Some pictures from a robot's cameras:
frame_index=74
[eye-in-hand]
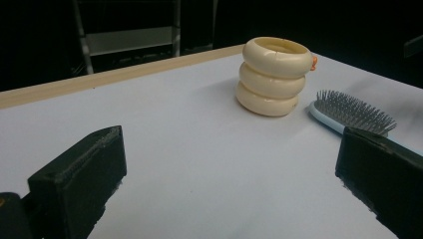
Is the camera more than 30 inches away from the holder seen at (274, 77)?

No.

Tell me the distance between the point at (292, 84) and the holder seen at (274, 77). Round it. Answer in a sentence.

In the real scene, the point at (292, 84) and the holder seen at (274, 77) are separated by 1 inch, point to point.

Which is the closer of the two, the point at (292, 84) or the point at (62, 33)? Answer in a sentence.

Looking at the point at (292, 84) and the point at (62, 33), the camera sits closer to the point at (292, 84).

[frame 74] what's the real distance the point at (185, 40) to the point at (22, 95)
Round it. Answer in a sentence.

Measured in 3D, the distance from the point at (185, 40) to the point at (22, 95) is 84 inches.

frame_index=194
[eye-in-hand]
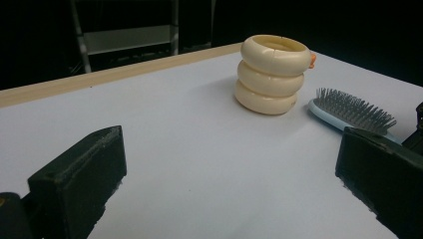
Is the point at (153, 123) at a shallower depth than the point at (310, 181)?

No.

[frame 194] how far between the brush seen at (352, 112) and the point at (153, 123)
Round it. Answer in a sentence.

The segment joining the brush seen at (352, 112) and the point at (153, 123) has a length of 11 inches.

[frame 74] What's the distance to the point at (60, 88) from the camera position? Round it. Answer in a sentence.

The point at (60, 88) lies at roughly 14 inches from the camera.

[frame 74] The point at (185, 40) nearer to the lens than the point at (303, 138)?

No.

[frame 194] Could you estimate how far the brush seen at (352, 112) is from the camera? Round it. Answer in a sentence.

The distance between the lens and the brush seen at (352, 112) is 12 inches.

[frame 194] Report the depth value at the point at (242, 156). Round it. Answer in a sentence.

The point at (242, 156) lies at roughly 10 inches from the camera.

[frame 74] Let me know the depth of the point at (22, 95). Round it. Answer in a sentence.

The estimated depth of the point at (22, 95) from the camera is 13 inches.

